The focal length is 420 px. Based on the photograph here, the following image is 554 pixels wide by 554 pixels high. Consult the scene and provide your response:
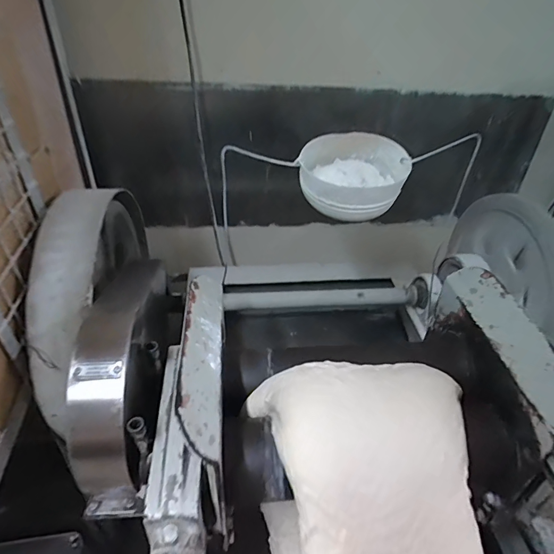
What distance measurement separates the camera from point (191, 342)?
58.0 cm

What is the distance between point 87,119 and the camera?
3.797 feet

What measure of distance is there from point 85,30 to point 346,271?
916mm

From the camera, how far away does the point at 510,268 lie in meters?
1.093

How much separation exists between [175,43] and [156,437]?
900mm

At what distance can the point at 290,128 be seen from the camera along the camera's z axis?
1255 mm

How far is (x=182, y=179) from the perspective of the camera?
4.266 feet

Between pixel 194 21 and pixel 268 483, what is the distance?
1076mm

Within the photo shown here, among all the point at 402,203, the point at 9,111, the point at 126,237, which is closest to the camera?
the point at 9,111

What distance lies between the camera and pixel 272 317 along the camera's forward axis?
1.266 m

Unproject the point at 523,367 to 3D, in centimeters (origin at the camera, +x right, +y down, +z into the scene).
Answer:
(34.4, 12.6, 59.1)

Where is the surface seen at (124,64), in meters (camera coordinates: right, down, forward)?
(-0.401, -0.559, 1.116)

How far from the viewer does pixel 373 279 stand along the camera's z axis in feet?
3.800

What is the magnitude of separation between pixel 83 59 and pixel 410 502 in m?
1.241

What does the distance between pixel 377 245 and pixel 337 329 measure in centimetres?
36.8

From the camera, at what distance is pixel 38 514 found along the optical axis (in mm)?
1025

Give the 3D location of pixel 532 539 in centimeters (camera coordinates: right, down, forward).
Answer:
(36.8, 37.8, 60.9)

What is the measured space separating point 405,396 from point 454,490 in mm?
130

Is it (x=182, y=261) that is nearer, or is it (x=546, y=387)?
(x=546, y=387)

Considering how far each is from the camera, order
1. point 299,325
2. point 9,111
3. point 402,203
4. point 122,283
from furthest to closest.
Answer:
1. point 402,203
2. point 299,325
3. point 122,283
4. point 9,111

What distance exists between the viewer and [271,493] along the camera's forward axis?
57.4 cm

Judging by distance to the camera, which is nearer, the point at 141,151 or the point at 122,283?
the point at 122,283

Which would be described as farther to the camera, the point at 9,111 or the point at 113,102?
the point at 113,102
